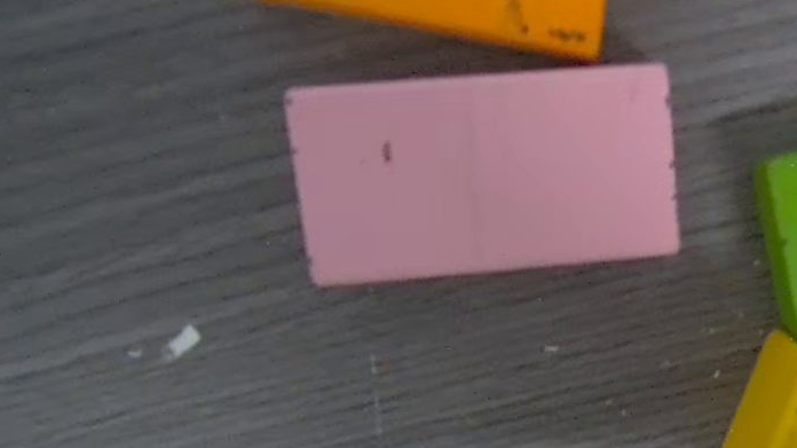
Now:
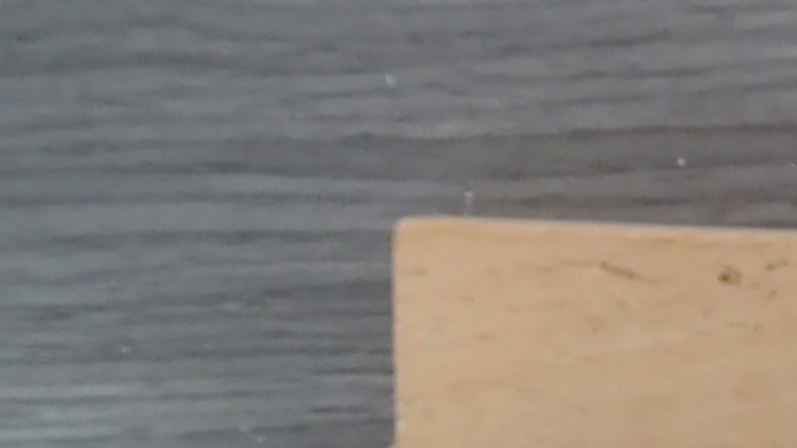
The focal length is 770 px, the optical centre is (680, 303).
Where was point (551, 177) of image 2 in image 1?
out of view
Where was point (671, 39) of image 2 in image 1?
out of view
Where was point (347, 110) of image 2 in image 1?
out of view
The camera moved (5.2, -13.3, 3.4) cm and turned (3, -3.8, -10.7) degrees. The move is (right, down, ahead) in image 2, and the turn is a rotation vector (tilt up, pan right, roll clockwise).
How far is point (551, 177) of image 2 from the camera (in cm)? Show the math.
Match in image 1: out of view, so can't triangulate
Depth ≈ 9.0 cm
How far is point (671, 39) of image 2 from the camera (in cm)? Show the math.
Match in image 1: out of view, so can't triangulate
Depth ≈ 8.8 cm
